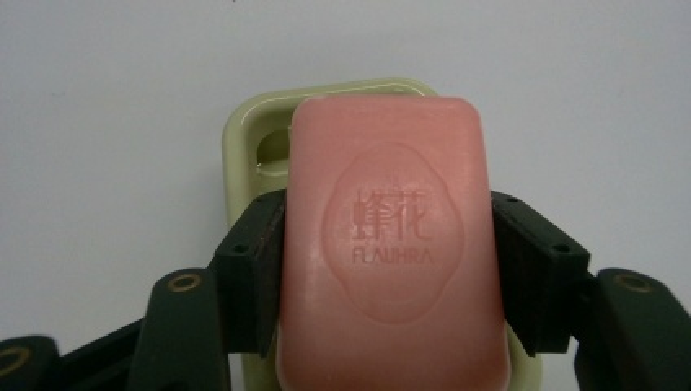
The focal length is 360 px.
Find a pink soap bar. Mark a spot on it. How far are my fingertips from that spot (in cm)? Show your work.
Where the fingertips would meet: at (375, 219), depth ≈ 11.4 cm
Pink soap bar: at (391, 321), depth ≈ 6.9 cm
Forward = object depth - fingertip depth = 6.9 - 11.4 = -4.5 cm
Right of the fingertips ≈ -0.1 cm
Down from the fingertips ≈ 1.7 cm
Straight-line distance = √(forward² + right² + down²) = √((-4.5)² + (-0.1)² + 1.7²) = 4.8 cm
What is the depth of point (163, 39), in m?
0.176
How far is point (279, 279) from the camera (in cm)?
7.8
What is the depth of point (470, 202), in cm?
7.6
